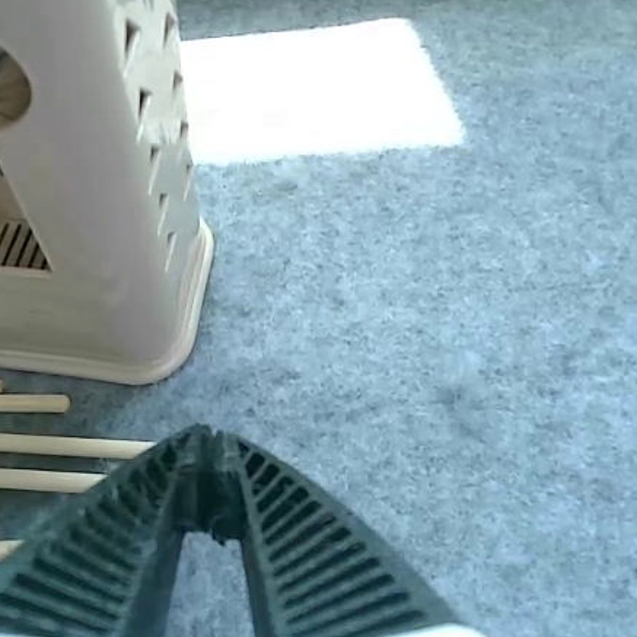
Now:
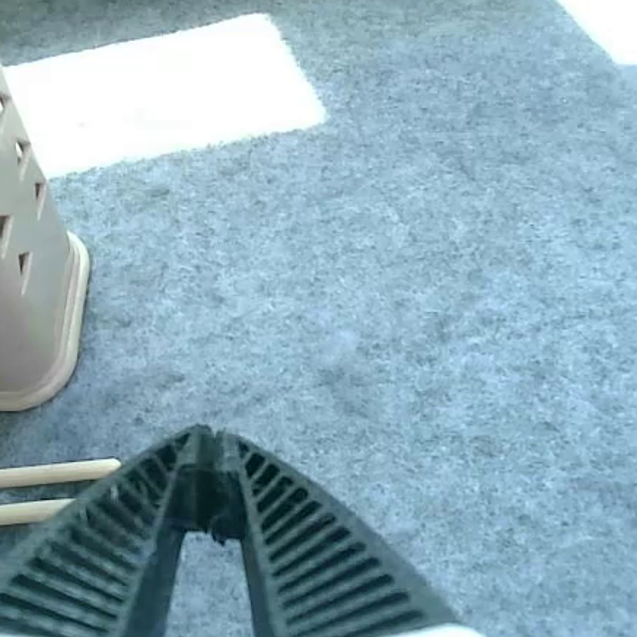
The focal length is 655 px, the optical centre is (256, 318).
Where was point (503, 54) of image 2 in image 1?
out of view
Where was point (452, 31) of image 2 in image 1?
[599, 57]
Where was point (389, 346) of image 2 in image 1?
[511, 373]
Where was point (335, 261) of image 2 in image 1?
[461, 279]
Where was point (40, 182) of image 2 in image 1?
[189, 164]
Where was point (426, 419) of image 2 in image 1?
[544, 453]
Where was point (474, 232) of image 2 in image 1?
[608, 267]
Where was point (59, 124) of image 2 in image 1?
[192, 108]
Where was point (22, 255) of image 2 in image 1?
[170, 234]
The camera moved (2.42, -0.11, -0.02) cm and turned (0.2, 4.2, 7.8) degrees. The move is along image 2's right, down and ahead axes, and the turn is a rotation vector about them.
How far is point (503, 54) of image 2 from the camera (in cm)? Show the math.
Same point in image 1: out of view, so can't triangulate
Depth by eye ≈ 30.0 cm
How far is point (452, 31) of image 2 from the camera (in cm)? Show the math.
Same point in image 1: (599, 57)
Lens distortion: small
Corrected for the turn = (599, 57) rotated by (-0.2, -4.2, -7.8) degrees = (503, 29)
Parallax in x = 503 − 452 = 51 px
Pixels from centre = 503 − 256 = 247 px
Depth = (focal length × move right − pixels from centre × move ahead) ÷ parallax = (655 × 2.42 − 247 × (-0.02)) ÷ 51 = (1585.1 − (-4.94)) ÷ 51 = 1590.04 ÷ 51 = 31.2 cm
